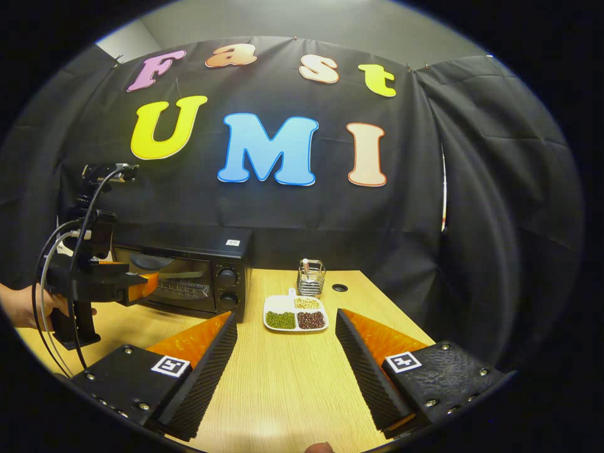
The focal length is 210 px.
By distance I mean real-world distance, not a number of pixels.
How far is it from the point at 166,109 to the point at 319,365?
1.018 m

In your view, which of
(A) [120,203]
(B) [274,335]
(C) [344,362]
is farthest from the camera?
(A) [120,203]

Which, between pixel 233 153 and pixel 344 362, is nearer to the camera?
pixel 344 362

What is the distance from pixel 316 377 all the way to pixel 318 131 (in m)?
0.774

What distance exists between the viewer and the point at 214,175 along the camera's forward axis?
23.99 inches

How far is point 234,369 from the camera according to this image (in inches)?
9.85

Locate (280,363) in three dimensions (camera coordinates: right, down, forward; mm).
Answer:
(-31, 278, 282)

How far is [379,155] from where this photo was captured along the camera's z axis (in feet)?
2.261

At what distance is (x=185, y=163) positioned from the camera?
0.585 meters

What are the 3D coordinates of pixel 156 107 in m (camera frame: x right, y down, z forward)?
(-0.567, -0.563, 0.513)

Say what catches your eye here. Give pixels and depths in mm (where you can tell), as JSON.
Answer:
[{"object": "small wire holder", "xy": [311, 277]}, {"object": "plate", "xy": [296, 313], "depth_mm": 442}, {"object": "oven", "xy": [186, 277], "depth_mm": 349}, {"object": "table", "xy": [280, 377], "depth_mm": 244}]

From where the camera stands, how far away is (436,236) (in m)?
0.733

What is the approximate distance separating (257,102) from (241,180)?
34.9 cm

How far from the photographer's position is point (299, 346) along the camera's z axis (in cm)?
33.5

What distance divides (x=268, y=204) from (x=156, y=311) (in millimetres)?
496

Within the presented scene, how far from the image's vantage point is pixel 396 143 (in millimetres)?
693

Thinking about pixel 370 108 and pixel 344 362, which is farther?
pixel 370 108

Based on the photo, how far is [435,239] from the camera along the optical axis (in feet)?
2.405
